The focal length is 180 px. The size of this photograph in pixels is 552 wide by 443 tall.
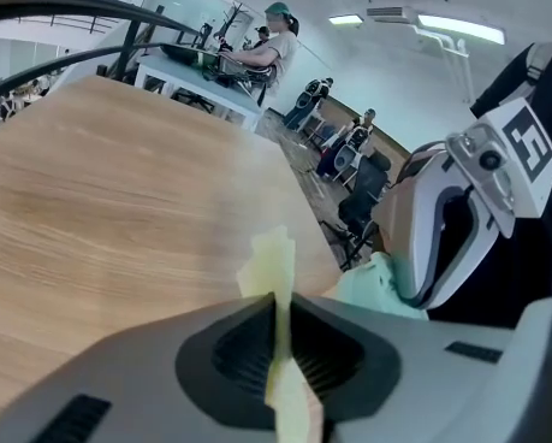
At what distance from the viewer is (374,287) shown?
11.5 centimetres

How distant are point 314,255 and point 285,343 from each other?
0.313 metres

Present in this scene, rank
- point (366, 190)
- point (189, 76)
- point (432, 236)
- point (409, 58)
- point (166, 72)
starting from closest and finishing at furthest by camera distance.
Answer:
1. point (432, 236)
2. point (166, 72)
3. point (189, 76)
4. point (366, 190)
5. point (409, 58)

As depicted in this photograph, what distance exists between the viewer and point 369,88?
3296 mm

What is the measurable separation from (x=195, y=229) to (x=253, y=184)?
0.214 m

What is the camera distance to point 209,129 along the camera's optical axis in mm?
515

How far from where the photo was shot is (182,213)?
0.282 meters

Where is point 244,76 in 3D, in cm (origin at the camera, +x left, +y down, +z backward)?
(22.6, -103.0, -105.1)

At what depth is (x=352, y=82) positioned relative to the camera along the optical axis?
3.542 meters

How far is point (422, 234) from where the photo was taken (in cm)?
10.5

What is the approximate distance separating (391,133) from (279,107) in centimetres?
295.3

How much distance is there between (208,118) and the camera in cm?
56.2

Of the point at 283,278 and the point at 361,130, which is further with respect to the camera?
the point at 361,130

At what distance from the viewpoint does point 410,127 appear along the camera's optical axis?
2.795 meters

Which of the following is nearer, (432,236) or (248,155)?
(432,236)

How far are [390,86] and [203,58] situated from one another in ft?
13.581

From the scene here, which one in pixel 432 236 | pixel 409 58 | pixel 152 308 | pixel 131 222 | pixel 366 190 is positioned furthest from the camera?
pixel 409 58

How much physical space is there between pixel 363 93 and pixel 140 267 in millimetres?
4959

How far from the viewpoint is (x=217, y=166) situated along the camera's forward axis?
1.357ft

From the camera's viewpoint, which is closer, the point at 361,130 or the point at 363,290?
the point at 363,290

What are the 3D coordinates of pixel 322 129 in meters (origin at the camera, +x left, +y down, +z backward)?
(-1.167, -2.264, -4.057)

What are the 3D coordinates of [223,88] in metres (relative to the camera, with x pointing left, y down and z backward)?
(0.357, -0.883, -1.001)

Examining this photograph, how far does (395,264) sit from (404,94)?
15.150 ft
